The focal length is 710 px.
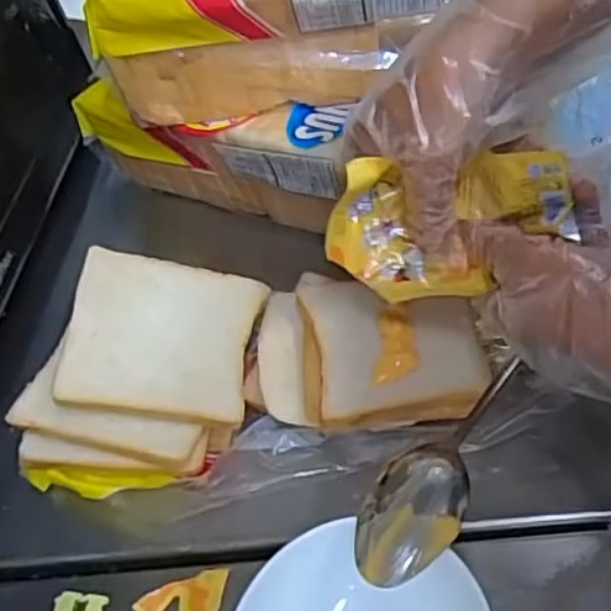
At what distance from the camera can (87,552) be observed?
1.308 feet

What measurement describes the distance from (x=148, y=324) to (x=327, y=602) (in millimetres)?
165

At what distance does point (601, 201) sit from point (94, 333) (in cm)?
27.1

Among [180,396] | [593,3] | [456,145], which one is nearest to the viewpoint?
[593,3]

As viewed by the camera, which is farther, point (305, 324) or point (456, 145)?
point (305, 324)

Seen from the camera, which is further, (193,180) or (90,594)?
(193,180)

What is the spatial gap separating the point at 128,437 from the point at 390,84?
22.0 centimetres

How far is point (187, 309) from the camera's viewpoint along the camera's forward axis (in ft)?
1.312

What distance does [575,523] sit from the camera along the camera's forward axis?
351mm

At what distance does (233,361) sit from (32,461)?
4.29 inches

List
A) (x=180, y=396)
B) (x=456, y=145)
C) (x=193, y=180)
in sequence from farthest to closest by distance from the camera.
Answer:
(x=193, y=180) → (x=180, y=396) → (x=456, y=145)

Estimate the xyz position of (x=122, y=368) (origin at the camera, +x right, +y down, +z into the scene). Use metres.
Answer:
(-0.089, 0.029, 0.382)

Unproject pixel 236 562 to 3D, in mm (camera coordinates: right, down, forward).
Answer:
(-31, 125, 378)

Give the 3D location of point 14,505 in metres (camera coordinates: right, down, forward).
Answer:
(-0.152, 0.104, 0.425)

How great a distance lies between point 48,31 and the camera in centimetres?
53.7

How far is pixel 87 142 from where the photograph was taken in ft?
1.827

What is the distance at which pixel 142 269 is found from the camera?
408 mm

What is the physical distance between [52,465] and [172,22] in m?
0.252

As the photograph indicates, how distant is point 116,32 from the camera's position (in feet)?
1.408

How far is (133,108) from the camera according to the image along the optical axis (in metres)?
0.468

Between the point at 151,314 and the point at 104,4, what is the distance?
18.1 cm

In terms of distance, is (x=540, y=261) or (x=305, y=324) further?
(x=305, y=324)

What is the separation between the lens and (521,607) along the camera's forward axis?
33.3 centimetres
